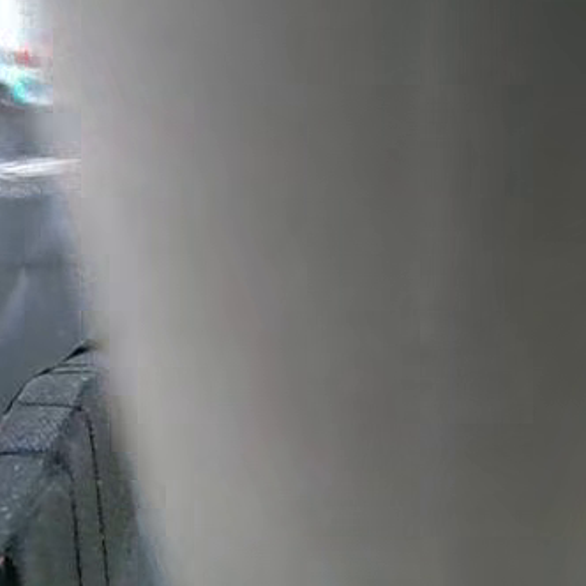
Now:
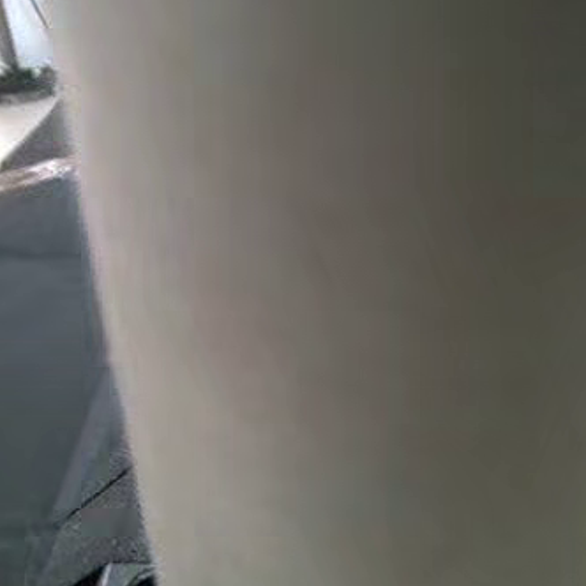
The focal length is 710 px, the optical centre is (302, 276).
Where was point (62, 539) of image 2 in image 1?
on the gripper
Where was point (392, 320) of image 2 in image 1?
out of view
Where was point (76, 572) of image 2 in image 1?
on the gripper
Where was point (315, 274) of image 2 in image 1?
out of view
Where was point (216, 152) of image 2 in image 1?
out of view
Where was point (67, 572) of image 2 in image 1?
on the gripper
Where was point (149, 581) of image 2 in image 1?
on the gripper
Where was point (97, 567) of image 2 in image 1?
on the gripper
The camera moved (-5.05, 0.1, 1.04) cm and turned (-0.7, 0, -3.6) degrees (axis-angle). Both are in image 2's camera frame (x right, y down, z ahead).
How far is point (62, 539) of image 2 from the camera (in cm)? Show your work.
In image 1: it moves with the camera, so can't triangulate
Depth by eye ≈ 7.0 cm
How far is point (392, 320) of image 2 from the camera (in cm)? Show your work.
In image 1: out of view, so can't triangulate
Depth by eye ≈ 4.2 cm
